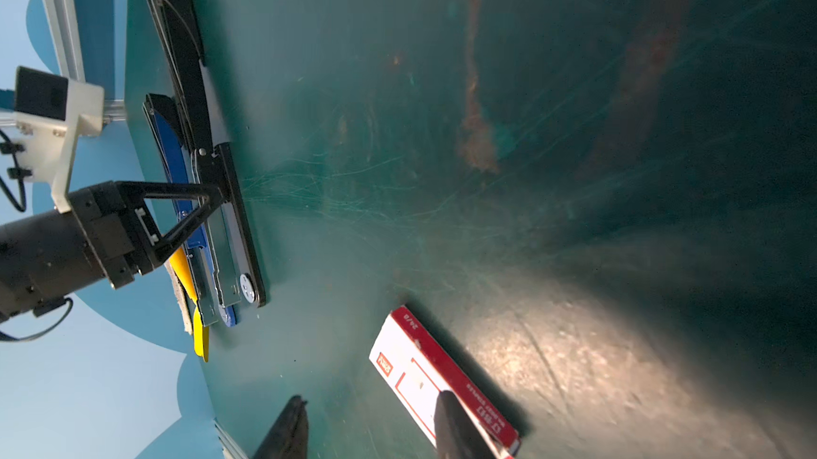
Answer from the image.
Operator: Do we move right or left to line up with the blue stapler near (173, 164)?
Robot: left
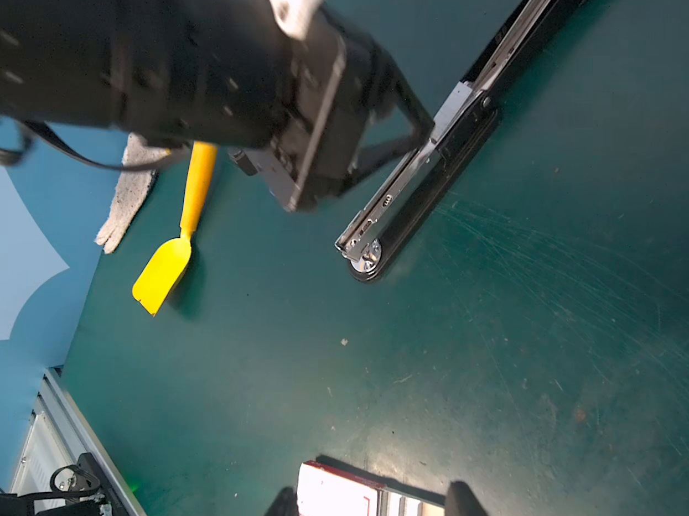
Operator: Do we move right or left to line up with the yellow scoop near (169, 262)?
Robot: left
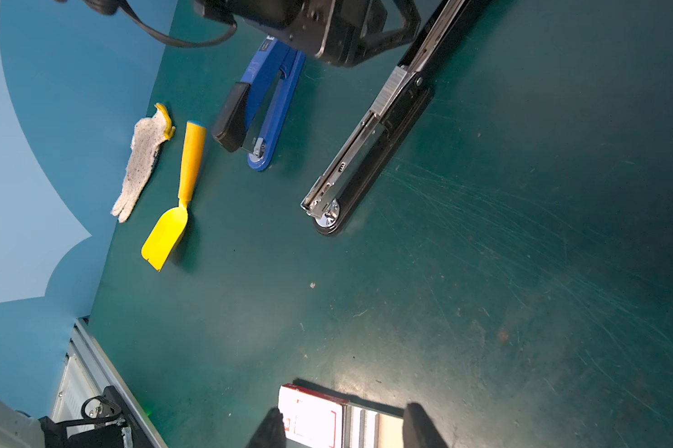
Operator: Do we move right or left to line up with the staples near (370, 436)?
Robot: right
